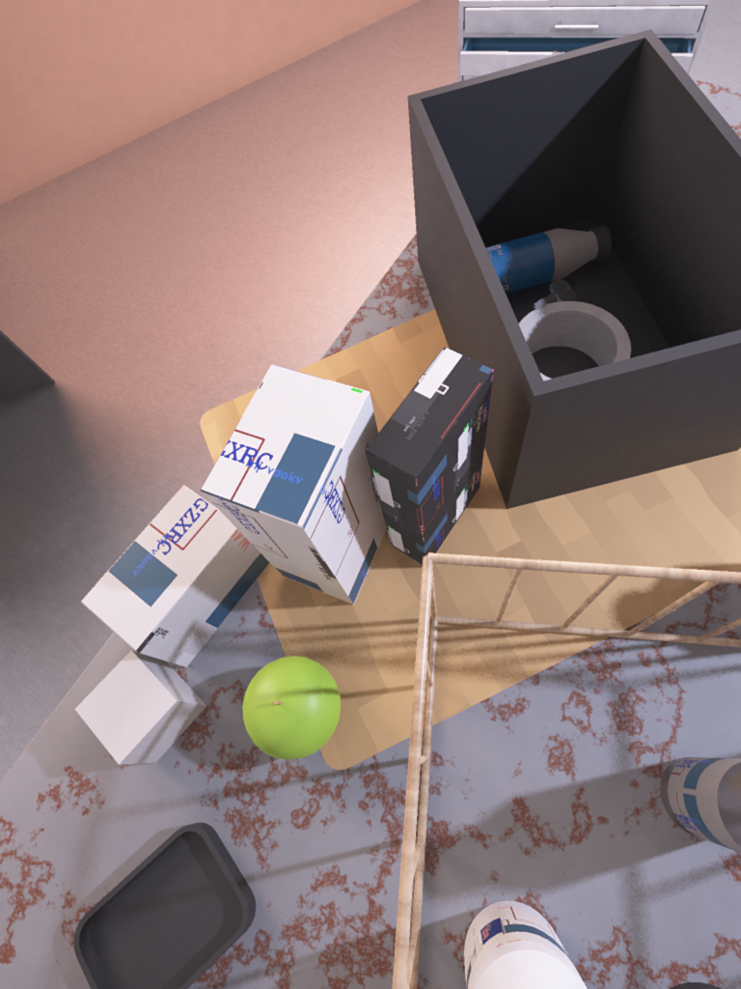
The depth of the box at (x=432, y=453) is 316 mm.
The image puts the cube at (x=140, y=709) at a depth of 394 mm.
The direct distance between the key at (x=558, y=294) and the surface at (x=710, y=201) works out to 127 mm.
